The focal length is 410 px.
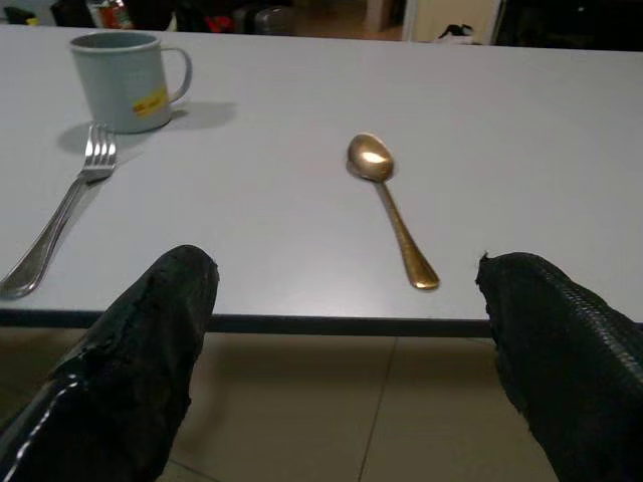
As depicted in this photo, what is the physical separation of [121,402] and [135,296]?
0.018 meters

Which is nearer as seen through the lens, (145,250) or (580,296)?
(580,296)

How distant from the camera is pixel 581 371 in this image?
0.216 ft

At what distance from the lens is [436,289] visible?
24.2 cm

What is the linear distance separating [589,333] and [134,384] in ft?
0.239

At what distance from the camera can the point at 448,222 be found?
295 mm

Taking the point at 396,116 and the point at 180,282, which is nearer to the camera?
the point at 180,282

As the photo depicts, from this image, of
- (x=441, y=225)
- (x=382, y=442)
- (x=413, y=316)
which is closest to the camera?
(x=413, y=316)

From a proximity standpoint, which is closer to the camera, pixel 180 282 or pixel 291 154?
pixel 180 282

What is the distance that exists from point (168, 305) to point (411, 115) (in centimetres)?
42.6

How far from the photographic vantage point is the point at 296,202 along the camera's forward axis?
0.312 metres

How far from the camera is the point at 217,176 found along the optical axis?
33.9 cm

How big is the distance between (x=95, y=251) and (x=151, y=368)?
227 mm

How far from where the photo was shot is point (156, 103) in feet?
1.294

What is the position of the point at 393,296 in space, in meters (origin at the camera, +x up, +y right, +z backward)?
(-0.037, 0.044, -0.237)

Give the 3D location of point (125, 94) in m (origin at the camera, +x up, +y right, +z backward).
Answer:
(0.123, -0.172, -0.366)

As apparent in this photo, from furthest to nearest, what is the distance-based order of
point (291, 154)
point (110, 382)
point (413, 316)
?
point (291, 154) > point (413, 316) > point (110, 382)

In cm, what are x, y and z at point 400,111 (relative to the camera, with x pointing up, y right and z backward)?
(13.7, 9.3, -46.1)

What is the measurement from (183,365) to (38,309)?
19.5 centimetres

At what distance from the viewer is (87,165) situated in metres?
0.338

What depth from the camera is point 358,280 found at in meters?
0.247

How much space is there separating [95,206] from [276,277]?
6.03 inches

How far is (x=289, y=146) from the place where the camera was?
384 mm
